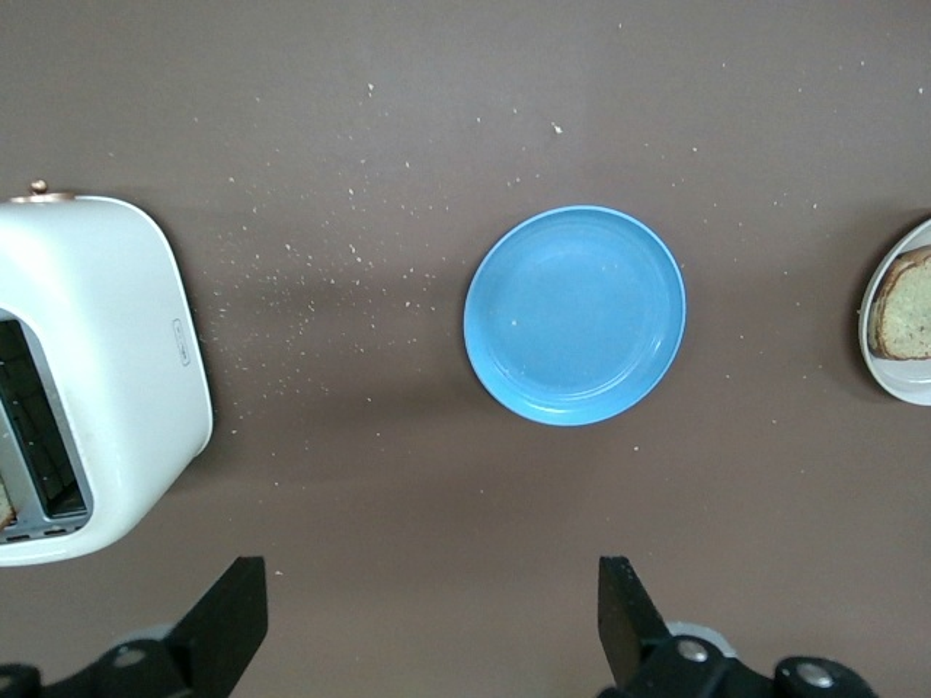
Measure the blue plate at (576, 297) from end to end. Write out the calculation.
Physical size ≈ 19.8 cm
Endpoints: (464, 316), (684, 316)
Size in pixels = 684 − 464 = 220 px
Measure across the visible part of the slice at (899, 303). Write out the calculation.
Physical size ≈ 10.1 cm
Endpoints: (899, 256), (899, 359)
Size in pixels = 359 − 256 = 103 px
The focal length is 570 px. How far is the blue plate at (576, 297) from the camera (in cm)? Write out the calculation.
Depth = focal length × physical size ÷ size in pixels = 570 × 19.8 ÷ 220 = 51.3 cm
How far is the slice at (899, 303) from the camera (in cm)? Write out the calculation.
Depth = focal length × physical size ÷ size in pixels = 570 × 10.1 ÷ 103 = 55.9 cm
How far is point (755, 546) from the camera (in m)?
0.619
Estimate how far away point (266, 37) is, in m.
0.428
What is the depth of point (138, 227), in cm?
42.0
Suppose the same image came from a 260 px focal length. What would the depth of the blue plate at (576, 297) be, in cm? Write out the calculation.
Depth = focal length × physical size ÷ size in pixels = 260 × 19.8 ÷ 220 = 23.4 cm
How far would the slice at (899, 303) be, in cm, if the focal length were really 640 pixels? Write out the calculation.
Depth = focal length × physical size ÷ size in pixels = 640 × 10.1 ÷ 103 = 62.8 cm
